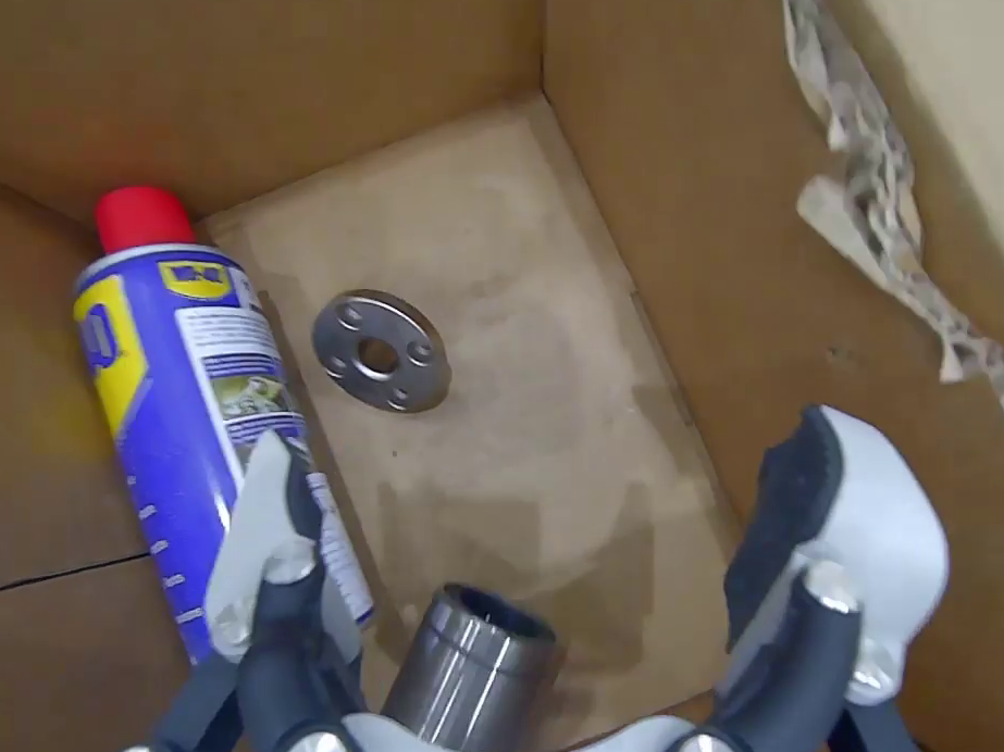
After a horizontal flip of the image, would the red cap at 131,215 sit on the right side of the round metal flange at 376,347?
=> yes
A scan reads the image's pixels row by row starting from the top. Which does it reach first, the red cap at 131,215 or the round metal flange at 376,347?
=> the red cap
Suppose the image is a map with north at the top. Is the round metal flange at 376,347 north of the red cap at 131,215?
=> no
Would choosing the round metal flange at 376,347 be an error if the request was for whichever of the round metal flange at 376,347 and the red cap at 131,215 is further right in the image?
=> no
